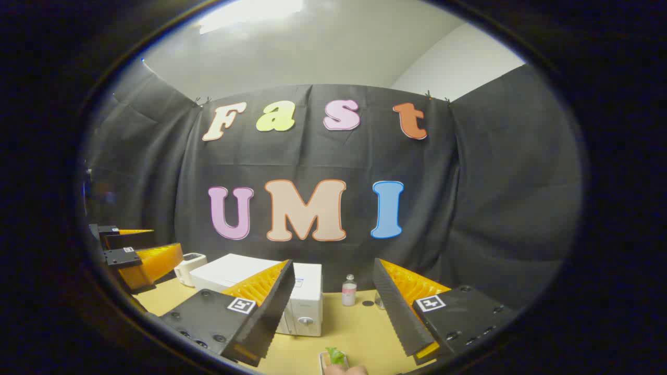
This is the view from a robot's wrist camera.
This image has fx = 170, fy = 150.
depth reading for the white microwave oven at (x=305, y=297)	14 inches.
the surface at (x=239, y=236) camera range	28 inches.
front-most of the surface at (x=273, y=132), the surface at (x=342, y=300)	The surface at (x=342, y=300).
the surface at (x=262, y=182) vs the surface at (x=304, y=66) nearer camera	The surface at (x=262, y=182).
